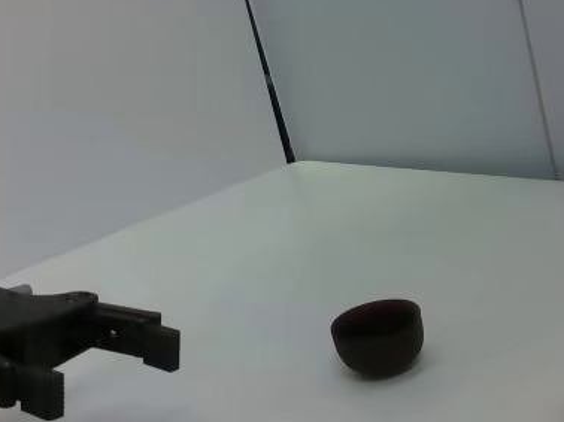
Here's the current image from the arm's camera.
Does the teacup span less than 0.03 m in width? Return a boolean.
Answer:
False
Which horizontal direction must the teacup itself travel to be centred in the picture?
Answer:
Left.
